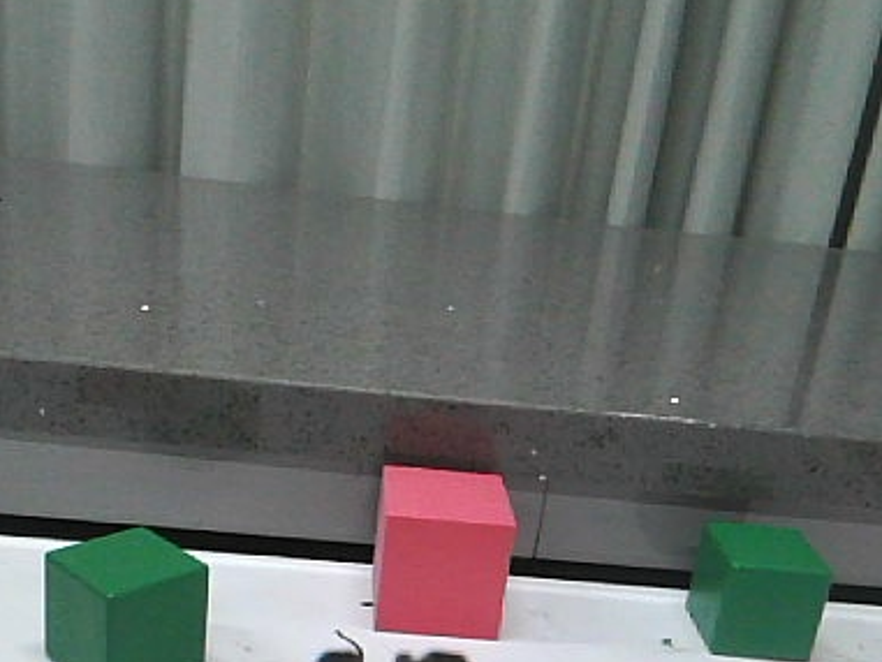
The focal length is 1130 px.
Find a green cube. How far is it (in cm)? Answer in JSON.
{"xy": [121, 596], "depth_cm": 43.8}
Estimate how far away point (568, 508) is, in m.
0.589
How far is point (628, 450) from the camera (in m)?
0.573
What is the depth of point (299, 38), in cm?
112.8
